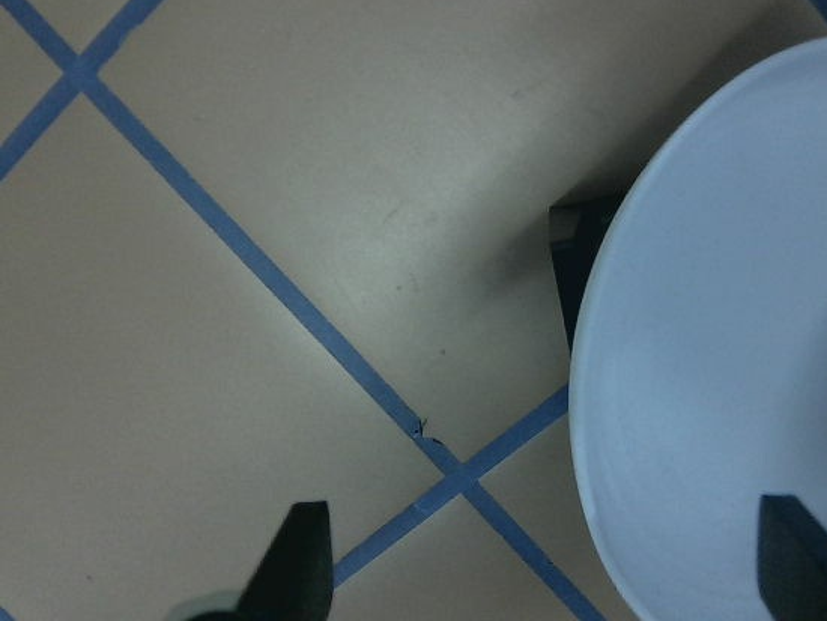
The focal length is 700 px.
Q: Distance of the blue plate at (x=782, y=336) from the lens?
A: 10.0 inches
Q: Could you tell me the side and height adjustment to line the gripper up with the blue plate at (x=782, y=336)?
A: 3.8 inches to the right and 0.8 inches up
